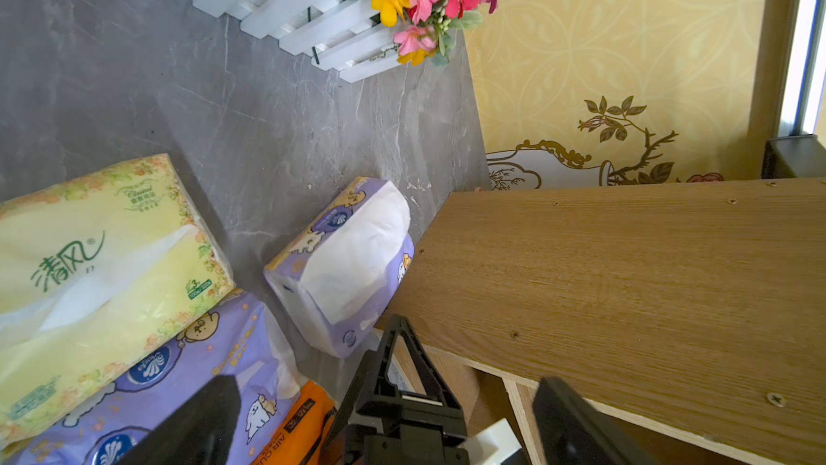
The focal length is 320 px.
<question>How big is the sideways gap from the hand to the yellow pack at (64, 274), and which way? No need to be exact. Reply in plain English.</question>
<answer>The left/right gap between the gripper fingers and the yellow pack at (64, 274) measures 15 cm to the left.</answer>
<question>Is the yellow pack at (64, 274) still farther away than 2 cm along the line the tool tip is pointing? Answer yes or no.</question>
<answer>yes</answer>
